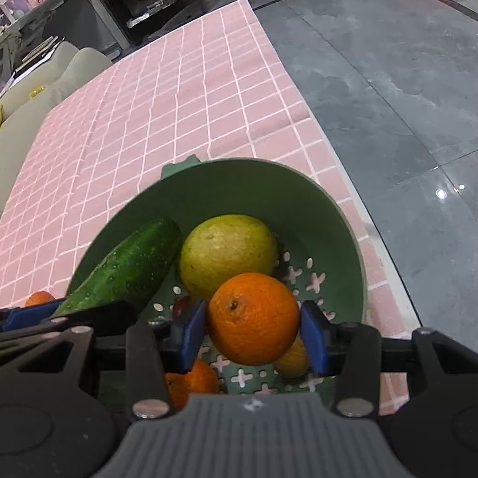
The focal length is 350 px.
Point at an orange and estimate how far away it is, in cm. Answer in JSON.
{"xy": [252, 311], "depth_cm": 12.7}
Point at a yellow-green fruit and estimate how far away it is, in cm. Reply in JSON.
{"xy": [224, 246], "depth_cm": 21.2}
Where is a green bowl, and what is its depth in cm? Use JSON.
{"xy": [319, 264], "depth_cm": 22.7}
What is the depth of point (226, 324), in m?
0.127
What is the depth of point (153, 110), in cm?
50.0
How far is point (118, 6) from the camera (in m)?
2.088
